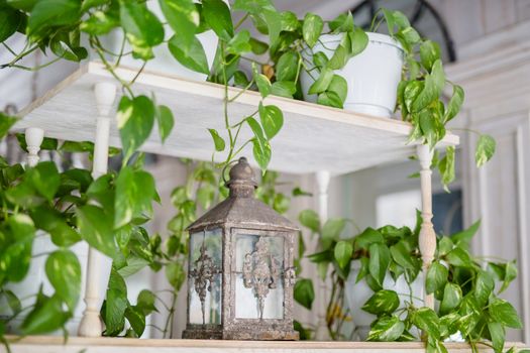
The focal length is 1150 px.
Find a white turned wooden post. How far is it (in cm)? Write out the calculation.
Pixel: (93, 254)
Endpoints: (91, 335), (105, 83)
Span in the image = √((105 - 91)² + (335 - 83)²) = 252 px
Physical span ≈ 36.2 cm
Distance = focal length × physical span / span in the image = 1150 × 36.2 / 252 = 165.2 cm
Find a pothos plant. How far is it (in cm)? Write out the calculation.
Pixel: (409, 89)
Endpoints: (284, 30), (494, 141)
Span in the image = √((494 - 284)² + (141 - 30)²) = 238 px
Physical span ≈ 41.2 cm
Distance = focal length × physical span / span in the image = 1150 × 41.2 / 238 = 199.1 cm
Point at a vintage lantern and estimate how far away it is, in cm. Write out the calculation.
Pixel: (241, 268)
Endpoints: (239, 339), (243, 157)
Span in the image = √((243 - 239)² + (339 - 157)²) = 182 px
Physical span ≈ 29.0 cm
Distance = focal length × physical span / span in the image = 1150 × 29.0 / 182 = 183.2 cm
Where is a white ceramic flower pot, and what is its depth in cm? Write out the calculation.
Pixel: (363, 74)
Endpoints: (304, 56), (398, 83)
Span in the image = √((398 - 304)² + (83 - 56)²) = 98 px
Physical span ≈ 17.0 cm
Distance = focal length × physical span / span in the image = 1150 × 17.0 / 98 = 199.5 cm
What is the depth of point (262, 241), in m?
1.843
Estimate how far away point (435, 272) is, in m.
1.957
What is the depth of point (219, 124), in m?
1.886
